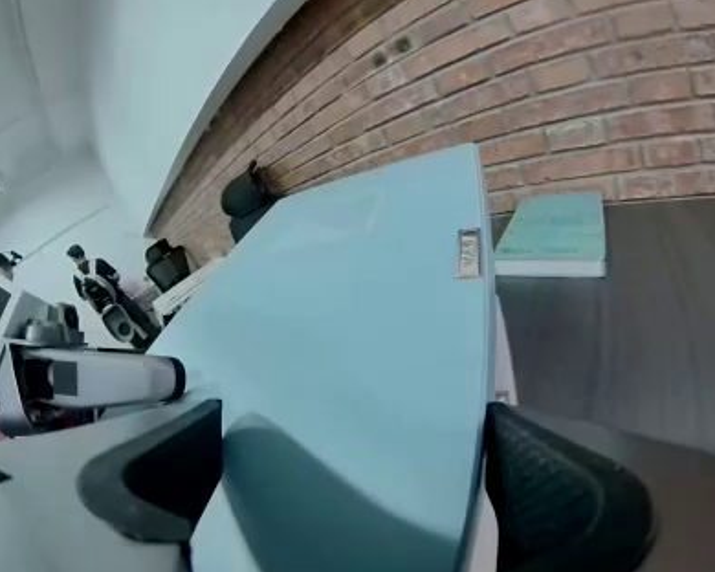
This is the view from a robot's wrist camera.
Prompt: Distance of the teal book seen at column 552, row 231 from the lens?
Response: 399 mm.

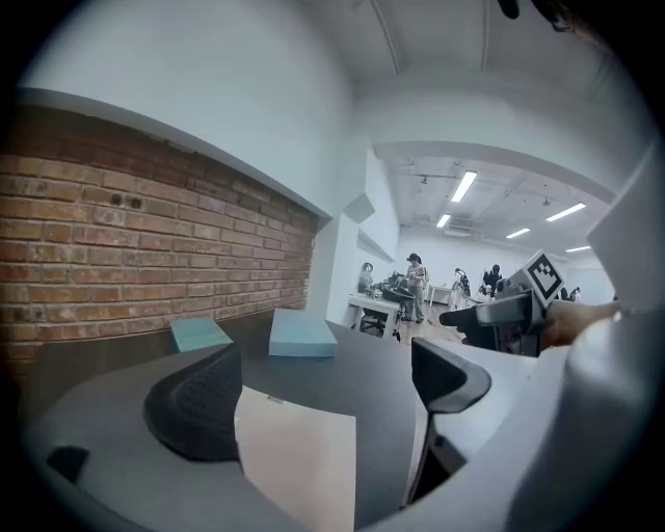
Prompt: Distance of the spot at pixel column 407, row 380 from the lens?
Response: 414 mm.

